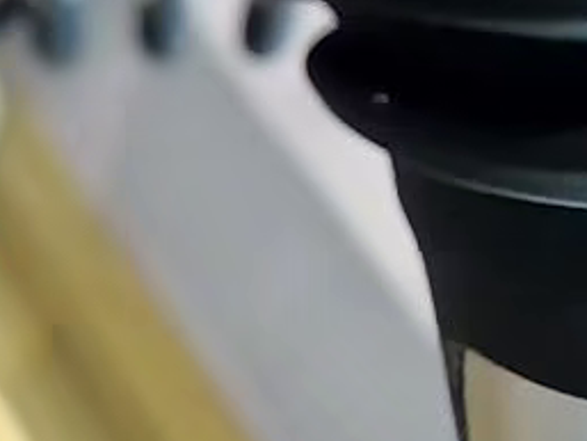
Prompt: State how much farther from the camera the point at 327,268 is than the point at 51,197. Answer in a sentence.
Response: The distance from the camera to the point at 327,268 minus the distance to the point at 51,197 comes out to 9.5 cm.

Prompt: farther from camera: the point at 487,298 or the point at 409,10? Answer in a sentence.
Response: Between the point at 487,298 and the point at 409,10, the more distant from the lens is the point at 487,298.

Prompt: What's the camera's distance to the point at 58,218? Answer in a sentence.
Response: From the viewpoint of this photo, the point at 58,218 is 55.5 cm away.

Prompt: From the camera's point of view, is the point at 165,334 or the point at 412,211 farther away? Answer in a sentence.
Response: Seen from the camera, of the point at 412,211 and the point at 165,334 the further one is the point at 165,334.

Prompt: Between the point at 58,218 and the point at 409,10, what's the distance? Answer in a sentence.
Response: In the real scene, the point at 58,218 and the point at 409,10 are separated by 52.6 cm, point to point.

